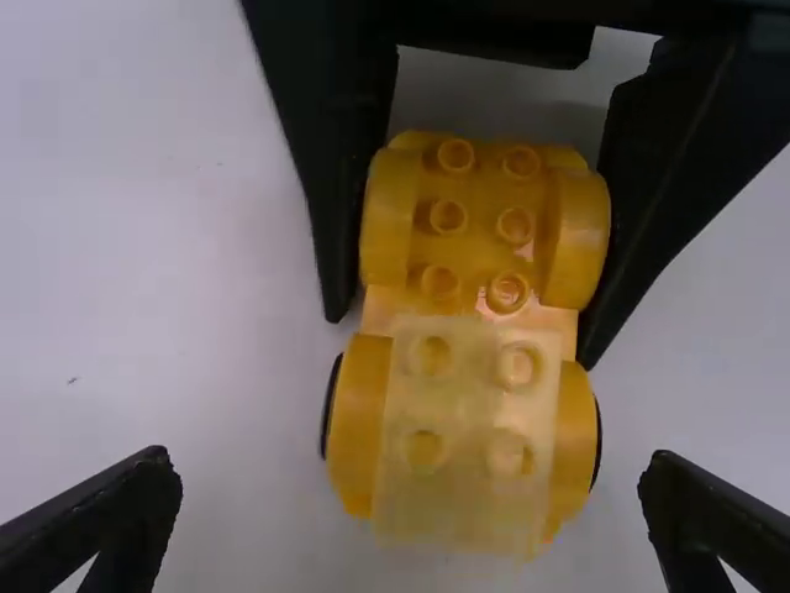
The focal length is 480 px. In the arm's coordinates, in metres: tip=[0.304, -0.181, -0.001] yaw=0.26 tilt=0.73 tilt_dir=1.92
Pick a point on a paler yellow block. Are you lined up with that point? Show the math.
Paler yellow block: at (468, 428)
Going straight down, the gripper lands at: (408, 475)
Error right in the image ≈ 0.013 m
Error up in the image ≈ 0.009 m
Image right, in the arm's axes = (cos(yaw), sin(yaw)) = (cos(0.26), sin(0.26)) = (0.966, 0.257)
Image up, in the arm's axes = (-sin(yaw), cos(yaw)) = (-0.257, 0.966)
Move = error right × image right + error up × image up = 0.013 × (0.966, 0.257) + 0.009 × (-0.257, 0.966) = (0.010, 0.012) m
New position = tip + move = (0.304, -0.181) + (0.010, 0.012) = (0.314, -0.169) m
Distance to move = √(0.010² + 0.012²) = 0.016 m
Lined up (within 0.02 m)? 0.016 < 0.02, so yes
